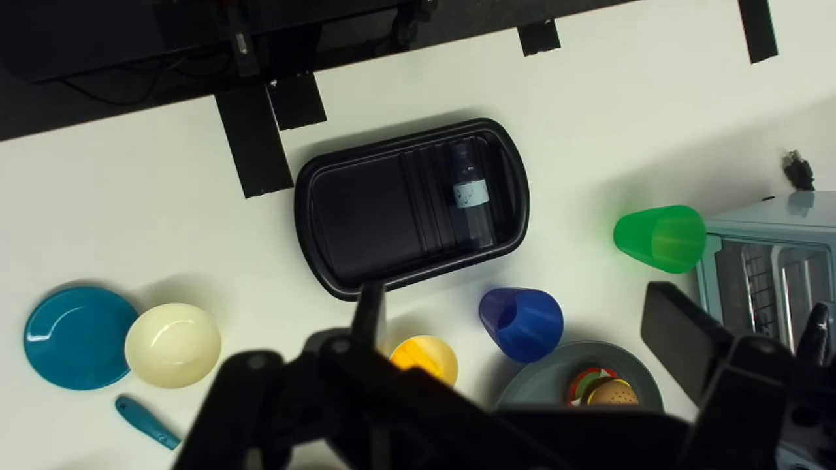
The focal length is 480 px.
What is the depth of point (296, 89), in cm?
49.2
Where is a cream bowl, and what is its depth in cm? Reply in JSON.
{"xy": [173, 347], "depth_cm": 46.9}
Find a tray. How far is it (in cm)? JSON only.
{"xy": [366, 219], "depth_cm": 51.9}
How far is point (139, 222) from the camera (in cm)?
46.3
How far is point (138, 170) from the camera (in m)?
0.459
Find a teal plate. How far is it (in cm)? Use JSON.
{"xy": [81, 340], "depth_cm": 45.4}
